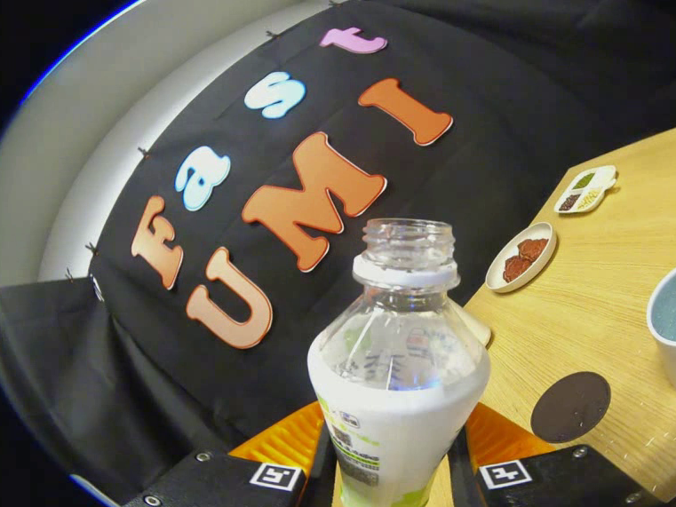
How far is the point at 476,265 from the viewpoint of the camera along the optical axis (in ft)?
2.21

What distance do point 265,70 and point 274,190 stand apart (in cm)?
62.1

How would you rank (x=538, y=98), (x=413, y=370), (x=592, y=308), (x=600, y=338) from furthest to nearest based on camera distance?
(x=538, y=98) → (x=592, y=308) → (x=600, y=338) → (x=413, y=370)

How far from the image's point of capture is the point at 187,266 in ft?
2.84

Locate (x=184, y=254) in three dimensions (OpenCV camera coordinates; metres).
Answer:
(-0.513, -0.006, 0.872)

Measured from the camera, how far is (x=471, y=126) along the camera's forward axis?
0.70m

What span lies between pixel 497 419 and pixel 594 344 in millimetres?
224

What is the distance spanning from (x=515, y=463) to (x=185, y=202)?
1051 mm

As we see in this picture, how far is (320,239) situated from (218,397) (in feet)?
2.30

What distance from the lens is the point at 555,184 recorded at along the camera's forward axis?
0.65 metres

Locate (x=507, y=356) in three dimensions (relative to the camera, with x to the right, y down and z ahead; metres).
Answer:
(0.222, 0.157, 0.317)

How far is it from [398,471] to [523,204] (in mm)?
795

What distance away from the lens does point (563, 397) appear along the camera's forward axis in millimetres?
178

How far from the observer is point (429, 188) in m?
0.71

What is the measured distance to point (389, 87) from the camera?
0.76 meters

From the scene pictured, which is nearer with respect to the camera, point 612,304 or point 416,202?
point 612,304

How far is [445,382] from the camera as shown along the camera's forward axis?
0.07 meters

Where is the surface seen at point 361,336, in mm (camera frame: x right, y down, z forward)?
(6, 27, 80)

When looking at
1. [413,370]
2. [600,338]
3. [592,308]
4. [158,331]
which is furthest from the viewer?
[158,331]

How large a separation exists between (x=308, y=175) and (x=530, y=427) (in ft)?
2.55

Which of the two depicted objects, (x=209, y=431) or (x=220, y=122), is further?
(x=220, y=122)

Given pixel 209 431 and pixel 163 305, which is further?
pixel 163 305

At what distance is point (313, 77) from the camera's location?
82.1 centimetres
